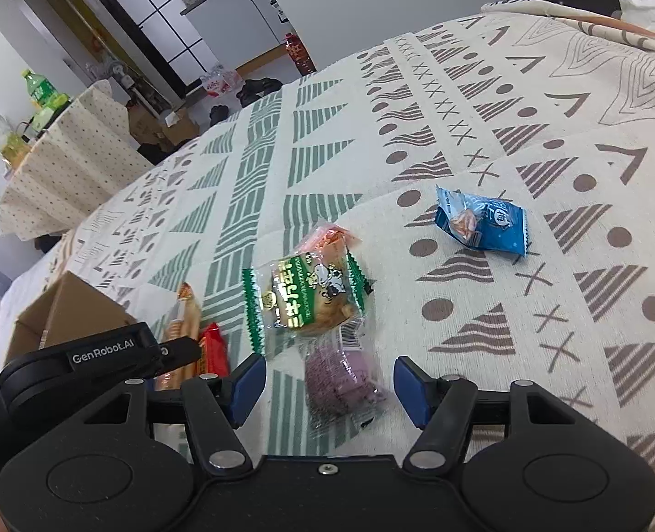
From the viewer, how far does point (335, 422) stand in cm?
16.4

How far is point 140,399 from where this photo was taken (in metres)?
0.07

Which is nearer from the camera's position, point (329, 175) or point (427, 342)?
point (427, 342)

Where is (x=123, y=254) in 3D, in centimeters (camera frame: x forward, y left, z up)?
(44.8, 30.6, 1.9)

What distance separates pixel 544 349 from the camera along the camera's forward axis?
0.447 ft

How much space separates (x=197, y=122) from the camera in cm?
205.7

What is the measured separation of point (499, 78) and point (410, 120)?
0.10m

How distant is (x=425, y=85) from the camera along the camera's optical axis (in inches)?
12.14

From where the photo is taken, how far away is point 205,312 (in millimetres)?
264

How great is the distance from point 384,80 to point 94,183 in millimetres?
821

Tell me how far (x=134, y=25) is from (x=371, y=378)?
347.0 cm

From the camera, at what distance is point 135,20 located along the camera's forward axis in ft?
6.89

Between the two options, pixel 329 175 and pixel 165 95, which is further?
pixel 165 95

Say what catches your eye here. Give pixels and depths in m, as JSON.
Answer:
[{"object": "cloth-covered side table", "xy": [67, 160], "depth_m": 0.697}, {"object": "green-edged pastry pack", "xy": [307, 293], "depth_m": 0.197}, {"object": "purple snack", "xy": [342, 384], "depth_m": 0.156}, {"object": "blue packet", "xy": [480, 220], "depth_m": 0.170}]

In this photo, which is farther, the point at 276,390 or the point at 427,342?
the point at 276,390

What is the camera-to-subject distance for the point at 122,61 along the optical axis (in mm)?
2272

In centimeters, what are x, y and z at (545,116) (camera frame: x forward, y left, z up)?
(20.9, -17.0, 11.9)

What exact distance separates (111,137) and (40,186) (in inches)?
9.78
